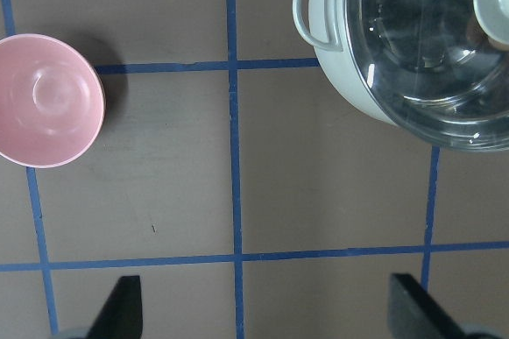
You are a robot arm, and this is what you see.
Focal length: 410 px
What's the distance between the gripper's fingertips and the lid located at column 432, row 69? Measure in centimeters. 34.3 cm
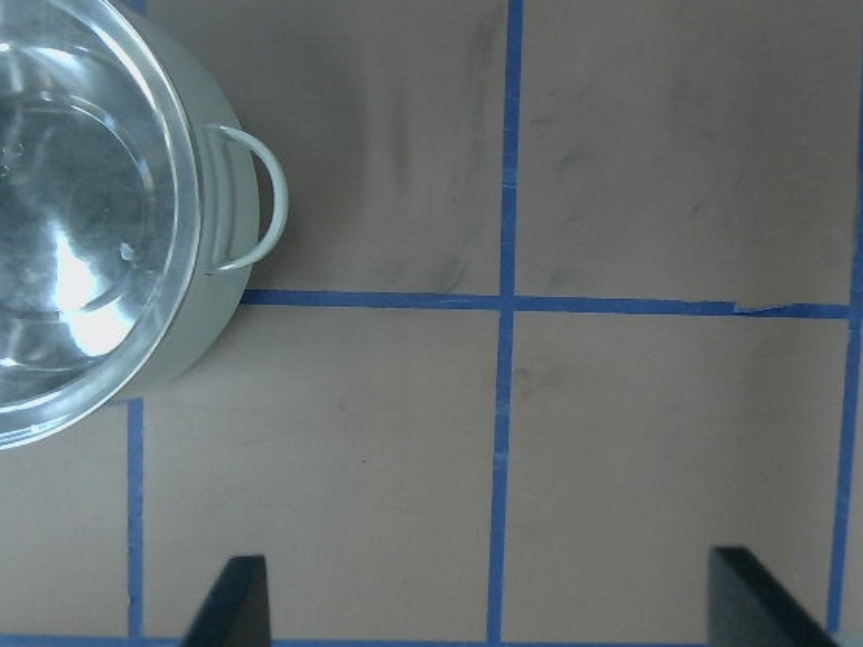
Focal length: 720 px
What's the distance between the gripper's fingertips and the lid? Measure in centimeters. 36.6 cm
